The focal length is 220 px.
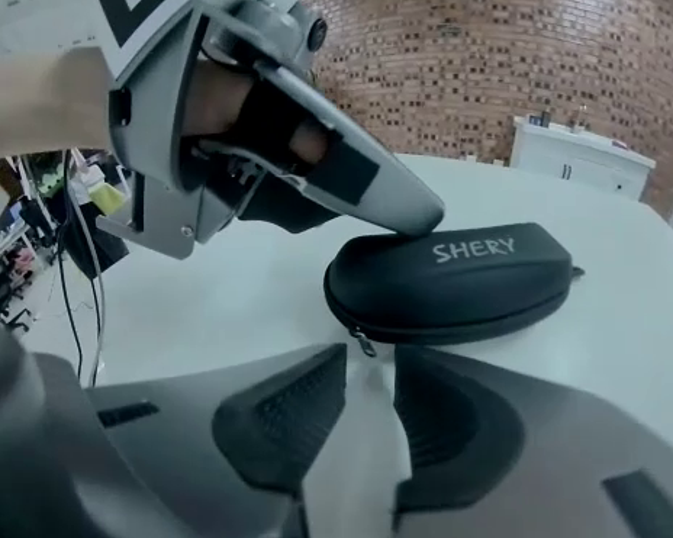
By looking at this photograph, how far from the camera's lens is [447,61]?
1.116 m

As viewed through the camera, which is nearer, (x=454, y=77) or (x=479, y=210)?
(x=479, y=210)

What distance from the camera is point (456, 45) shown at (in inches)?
39.26

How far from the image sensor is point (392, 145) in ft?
6.058

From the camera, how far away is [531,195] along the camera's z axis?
254mm

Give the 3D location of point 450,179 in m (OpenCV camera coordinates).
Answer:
(0.198, -0.155, 0.332)

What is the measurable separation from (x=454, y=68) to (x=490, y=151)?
0.744 meters

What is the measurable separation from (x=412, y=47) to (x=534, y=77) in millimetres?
993

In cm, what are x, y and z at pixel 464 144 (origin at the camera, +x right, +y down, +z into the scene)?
(107.3, -104.0, 147.6)

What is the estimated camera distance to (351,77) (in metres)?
1.596

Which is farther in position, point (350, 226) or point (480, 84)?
point (480, 84)

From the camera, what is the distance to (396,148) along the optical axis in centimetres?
184.4

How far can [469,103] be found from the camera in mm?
1246

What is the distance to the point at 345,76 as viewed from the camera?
1.610 meters

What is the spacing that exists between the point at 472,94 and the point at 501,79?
0.861ft

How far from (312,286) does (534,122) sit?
6.281 ft

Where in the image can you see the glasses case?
[454,279]

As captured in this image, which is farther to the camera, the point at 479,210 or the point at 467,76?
the point at 467,76
